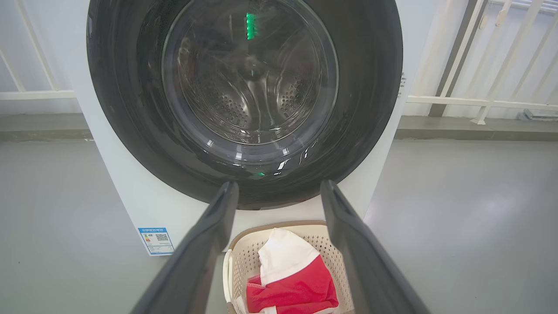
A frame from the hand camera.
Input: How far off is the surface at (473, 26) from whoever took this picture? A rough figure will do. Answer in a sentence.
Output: It's about 1193 mm away.
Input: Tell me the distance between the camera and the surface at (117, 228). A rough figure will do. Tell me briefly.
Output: 650 mm, roughly.
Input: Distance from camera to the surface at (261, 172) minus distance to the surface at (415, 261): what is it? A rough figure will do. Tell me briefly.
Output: Approximately -201 mm.
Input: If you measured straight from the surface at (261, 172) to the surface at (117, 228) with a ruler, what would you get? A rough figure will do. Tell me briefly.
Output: Around 534 mm.
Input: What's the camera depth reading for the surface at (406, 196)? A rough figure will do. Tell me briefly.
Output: Somewhere near 961 mm.
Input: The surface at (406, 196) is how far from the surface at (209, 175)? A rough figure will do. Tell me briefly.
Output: roughly 904 mm
